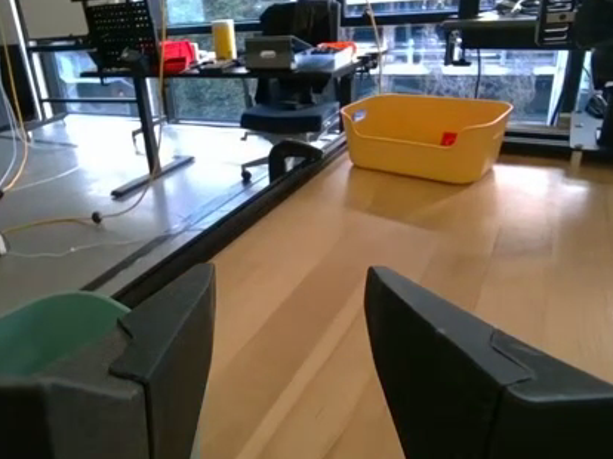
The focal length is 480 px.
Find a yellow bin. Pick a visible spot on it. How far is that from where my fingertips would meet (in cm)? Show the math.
Where the fingertips would meet: pixel (293, 287), depth ≈ 11.0 cm
Yellow bin: pixel (387, 123), depth ≈ 74.0 cm
Ahead = object depth - fingertip depth = 74.0 - 11.0 = 63.0 cm
Right of the fingertips ≈ 20.4 cm
Down from the fingertips ≈ -14.2 cm
Total distance = sqrt(ahead^2 + right^2 + down^2) = sqrt(63.0^2 + 20.4^2 + (-14.2)^2) = 67.7 cm
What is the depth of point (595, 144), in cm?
63.6
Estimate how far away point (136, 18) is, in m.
2.257
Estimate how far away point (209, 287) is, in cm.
9.2
